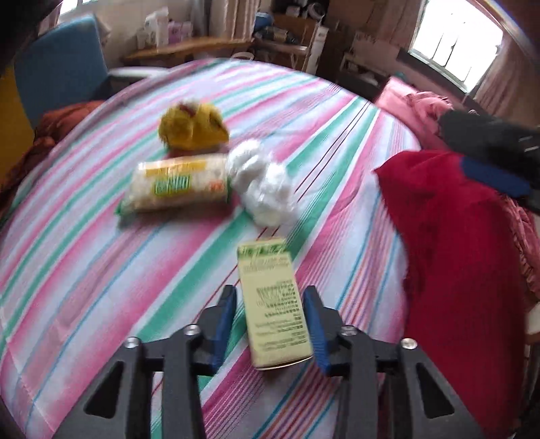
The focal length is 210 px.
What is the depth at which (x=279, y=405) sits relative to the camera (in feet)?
0.333

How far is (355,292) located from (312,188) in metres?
0.108

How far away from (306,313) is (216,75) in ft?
1.617

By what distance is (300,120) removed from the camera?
0.279m

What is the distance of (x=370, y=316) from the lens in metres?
0.140

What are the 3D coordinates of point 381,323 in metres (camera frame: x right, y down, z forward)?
(0.090, 0.070, 0.137)

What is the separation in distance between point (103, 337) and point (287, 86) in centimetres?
49.7

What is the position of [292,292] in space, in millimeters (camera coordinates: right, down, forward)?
(13, 31, 111)

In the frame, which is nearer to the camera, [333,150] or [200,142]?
[200,142]

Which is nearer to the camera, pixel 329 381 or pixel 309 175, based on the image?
pixel 329 381

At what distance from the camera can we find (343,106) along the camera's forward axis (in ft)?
1.137

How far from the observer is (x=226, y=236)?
0.161 metres

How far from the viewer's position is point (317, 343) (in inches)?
3.17

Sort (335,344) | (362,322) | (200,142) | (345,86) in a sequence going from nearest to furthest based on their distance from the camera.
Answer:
(335,344), (362,322), (200,142), (345,86)

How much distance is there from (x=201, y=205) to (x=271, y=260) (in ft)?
0.294

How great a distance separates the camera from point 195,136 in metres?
0.187

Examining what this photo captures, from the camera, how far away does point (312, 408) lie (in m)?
0.101

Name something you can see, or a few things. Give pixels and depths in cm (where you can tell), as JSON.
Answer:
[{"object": "striped cloth", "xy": [101, 270], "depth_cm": 12.9}, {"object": "pale green carton", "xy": [273, 304], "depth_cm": 10.7}, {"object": "crumpled white plastic bag", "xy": [262, 182], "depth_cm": 15.3}, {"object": "red blanket", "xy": [456, 270]}]
